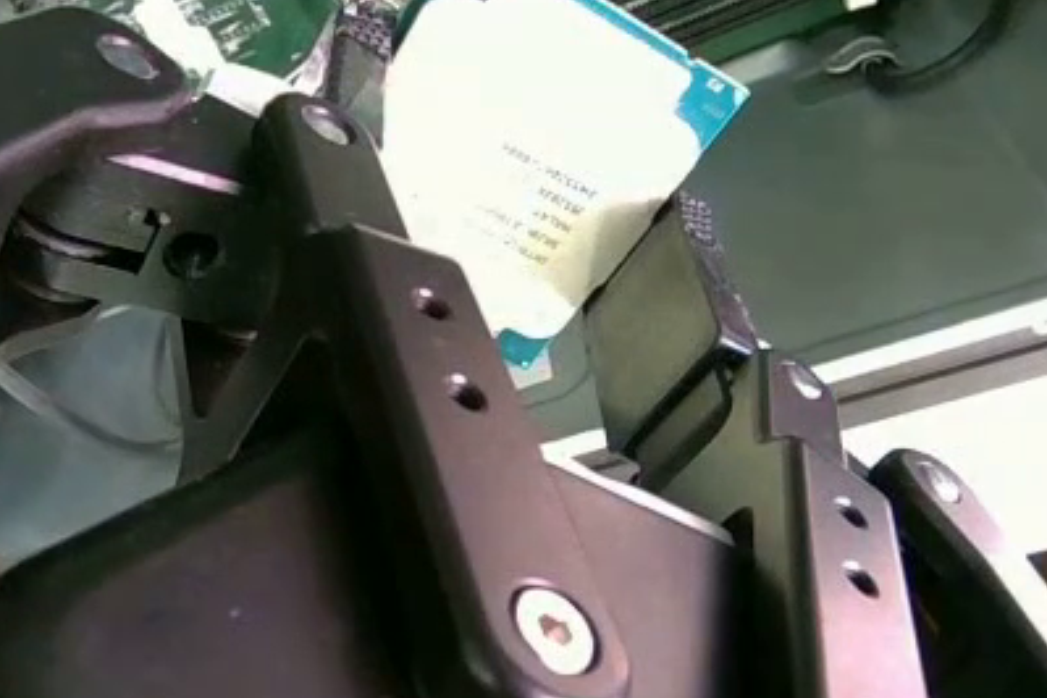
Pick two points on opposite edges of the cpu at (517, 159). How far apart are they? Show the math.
Actual size: about 3.9 cm
Endpoints: (386, 77), (637, 235)
Apparent size = sqrt((637 - 386)^2 + (235 - 77)^2) = 297 px
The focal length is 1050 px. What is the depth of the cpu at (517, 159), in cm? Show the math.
Depth = focal length * actual size / apparent size = 1050 * 3.9 / 297 = 13.8 cm
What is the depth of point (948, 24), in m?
0.283
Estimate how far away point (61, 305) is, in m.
0.104
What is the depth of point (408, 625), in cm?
6.5
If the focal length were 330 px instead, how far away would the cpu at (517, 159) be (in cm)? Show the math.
Depth = focal length * actual size / apparent size = 330 * 3.9 / 297 = 4.3 cm
